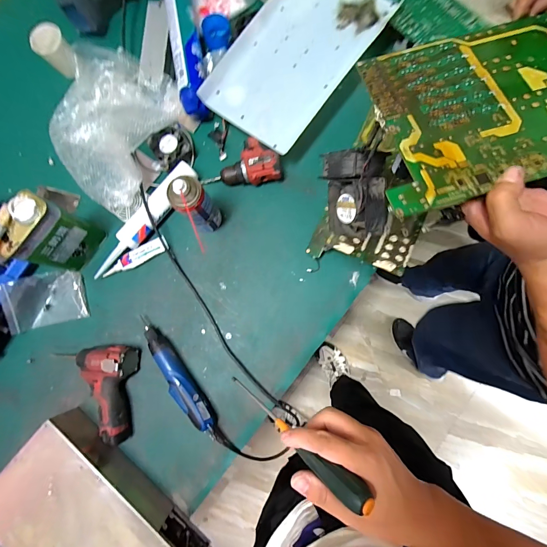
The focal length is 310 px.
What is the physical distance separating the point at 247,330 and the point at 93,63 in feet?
2.28

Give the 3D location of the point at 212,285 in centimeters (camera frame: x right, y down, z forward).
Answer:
(-13.6, 2.6, 68.0)

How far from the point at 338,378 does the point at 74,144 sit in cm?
114.7

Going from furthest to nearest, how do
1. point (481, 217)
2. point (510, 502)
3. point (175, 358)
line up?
point (510, 502), point (175, 358), point (481, 217)

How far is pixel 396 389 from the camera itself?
1320 mm

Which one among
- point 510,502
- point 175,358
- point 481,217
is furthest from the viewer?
point 510,502

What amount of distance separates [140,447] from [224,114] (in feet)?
2.40

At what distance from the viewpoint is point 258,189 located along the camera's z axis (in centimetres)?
69.7

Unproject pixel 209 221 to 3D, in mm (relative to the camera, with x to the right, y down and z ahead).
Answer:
(-130, -106, 623)

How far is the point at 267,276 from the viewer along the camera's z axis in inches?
26.20

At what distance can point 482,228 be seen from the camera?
0.31m

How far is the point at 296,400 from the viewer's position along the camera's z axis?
1.34 meters

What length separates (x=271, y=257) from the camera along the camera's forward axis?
0.67 meters

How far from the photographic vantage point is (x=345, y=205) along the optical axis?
0.45 m

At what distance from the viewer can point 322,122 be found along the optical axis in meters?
0.67

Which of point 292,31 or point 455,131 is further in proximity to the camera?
point 292,31

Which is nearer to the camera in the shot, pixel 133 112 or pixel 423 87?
pixel 423 87

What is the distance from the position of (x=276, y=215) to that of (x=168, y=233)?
0.804 feet

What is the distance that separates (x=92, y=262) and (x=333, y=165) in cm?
57.4

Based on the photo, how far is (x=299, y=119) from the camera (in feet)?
2.17

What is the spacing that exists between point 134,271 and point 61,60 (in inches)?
20.76

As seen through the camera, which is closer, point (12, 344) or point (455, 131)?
point (455, 131)

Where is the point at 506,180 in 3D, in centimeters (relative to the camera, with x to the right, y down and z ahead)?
(21.0, -8.4, 27.6)
